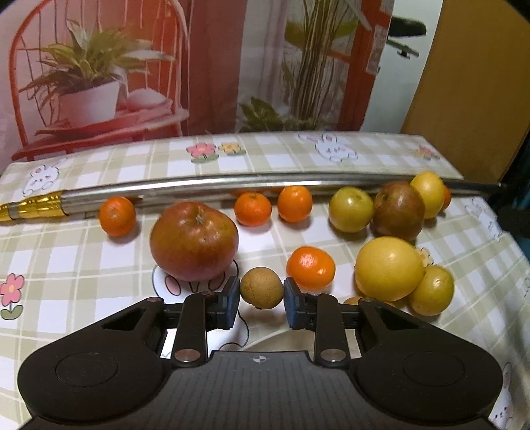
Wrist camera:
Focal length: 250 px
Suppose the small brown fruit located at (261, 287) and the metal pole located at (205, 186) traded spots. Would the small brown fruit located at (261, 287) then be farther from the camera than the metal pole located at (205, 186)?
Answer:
Yes
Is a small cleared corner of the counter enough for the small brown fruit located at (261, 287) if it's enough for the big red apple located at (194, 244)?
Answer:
Yes
